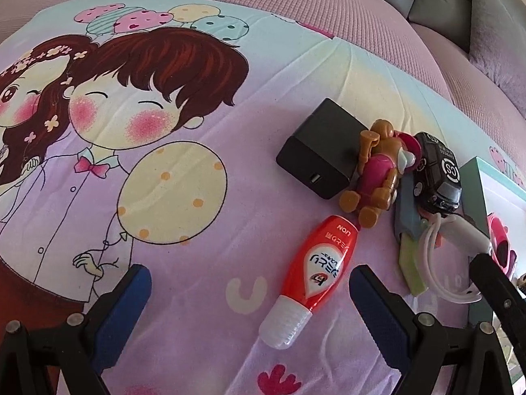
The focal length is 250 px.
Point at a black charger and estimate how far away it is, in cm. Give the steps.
Location: (321, 150)
Edges: (298, 127), (354, 170)
Span in the image = sqrt((354 - 298)**2 + (170 - 127)**2) = 71 px
Actual span ~ 3.9 cm
Distance from the camera = focal length * actual span / span in the image = 250 * 3.9 / 71 = 13.7 cm
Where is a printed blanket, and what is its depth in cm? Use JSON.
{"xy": [177, 114], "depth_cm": 15.1}
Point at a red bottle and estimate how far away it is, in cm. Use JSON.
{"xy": [317, 272], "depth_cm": 11.2}
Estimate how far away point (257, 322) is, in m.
0.114
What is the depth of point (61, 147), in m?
0.132
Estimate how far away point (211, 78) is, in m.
0.168
